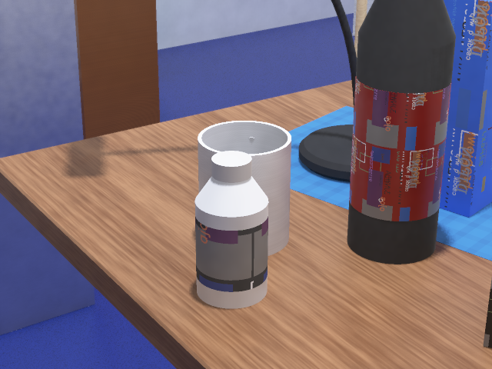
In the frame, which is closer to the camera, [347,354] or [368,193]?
[347,354]

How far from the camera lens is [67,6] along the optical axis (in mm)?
2163

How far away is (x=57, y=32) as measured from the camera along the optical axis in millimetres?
2171

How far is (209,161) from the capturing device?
0.799 meters

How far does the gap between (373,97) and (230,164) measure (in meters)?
0.132

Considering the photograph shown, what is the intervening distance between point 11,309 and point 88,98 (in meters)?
0.984

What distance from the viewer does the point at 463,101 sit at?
859mm

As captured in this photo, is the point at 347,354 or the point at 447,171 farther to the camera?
the point at 447,171

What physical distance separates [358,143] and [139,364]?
1.571 m

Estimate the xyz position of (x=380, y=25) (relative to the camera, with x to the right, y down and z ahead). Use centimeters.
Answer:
(10.3, -12.1, 74.6)

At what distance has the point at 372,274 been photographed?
800 mm

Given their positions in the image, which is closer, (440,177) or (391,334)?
(391,334)

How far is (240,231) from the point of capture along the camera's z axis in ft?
2.379

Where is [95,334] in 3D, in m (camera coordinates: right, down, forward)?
(-0.364, 0.362, 2.376)

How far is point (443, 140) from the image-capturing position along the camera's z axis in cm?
78.8

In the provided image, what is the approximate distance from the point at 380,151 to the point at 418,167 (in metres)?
0.033

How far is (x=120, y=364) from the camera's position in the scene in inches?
89.16

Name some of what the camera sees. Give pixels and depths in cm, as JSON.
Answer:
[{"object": "bottle", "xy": [231, 234], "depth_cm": 72.5}]
